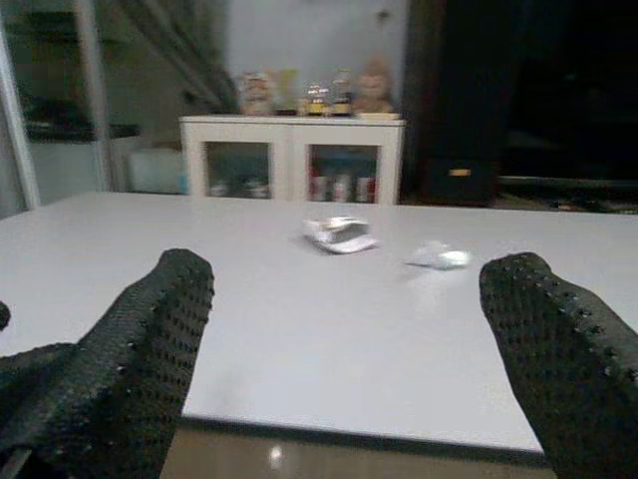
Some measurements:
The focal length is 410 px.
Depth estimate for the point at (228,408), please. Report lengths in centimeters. approximately 29.7 centimeters
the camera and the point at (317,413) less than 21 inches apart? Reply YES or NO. YES
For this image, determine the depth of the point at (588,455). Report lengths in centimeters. approximately 6.5 centimeters
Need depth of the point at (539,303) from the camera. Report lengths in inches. approximately 3.1 inches
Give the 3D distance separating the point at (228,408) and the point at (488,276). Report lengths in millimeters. approximately 256 millimeters
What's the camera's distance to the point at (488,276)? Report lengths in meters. approximately 0.099 meters
